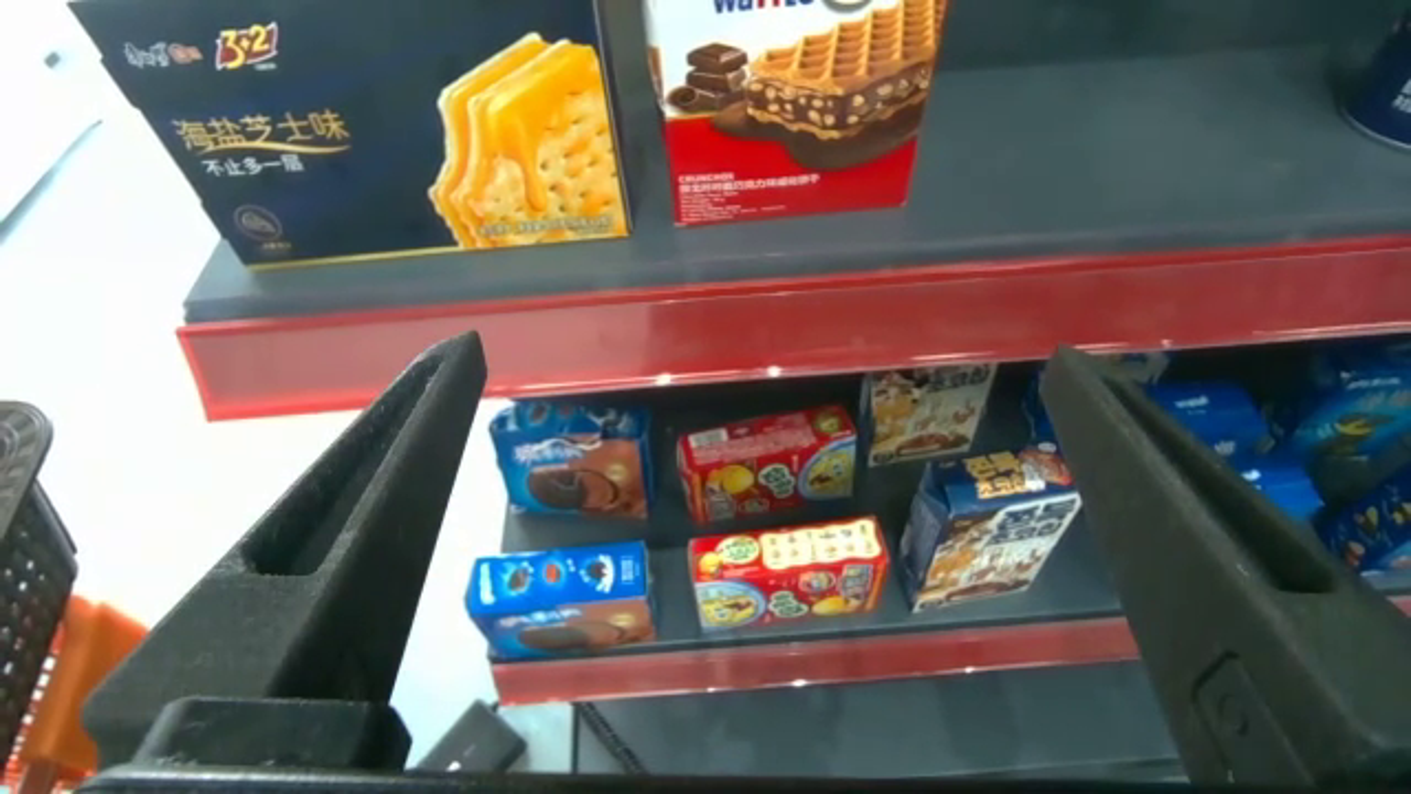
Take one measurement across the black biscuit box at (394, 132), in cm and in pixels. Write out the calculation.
Actual size ≈ 15.7 cm
Edges: (157, 132), (611, 132)
Size in the image = 611 - 157 = 454 px
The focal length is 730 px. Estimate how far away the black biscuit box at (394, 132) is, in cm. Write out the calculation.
Distance from the camera = focal length * actual size / size in the image = 730 * 15.7 / 454 = 25.2 cm
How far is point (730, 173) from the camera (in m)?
0.278
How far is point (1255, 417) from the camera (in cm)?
57.6
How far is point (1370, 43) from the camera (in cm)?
36.8
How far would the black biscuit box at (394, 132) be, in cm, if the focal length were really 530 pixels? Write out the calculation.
Distance from the camera = focal length * actual size / size in the image = 530 * 15.7 / 454 = 18.3 cm
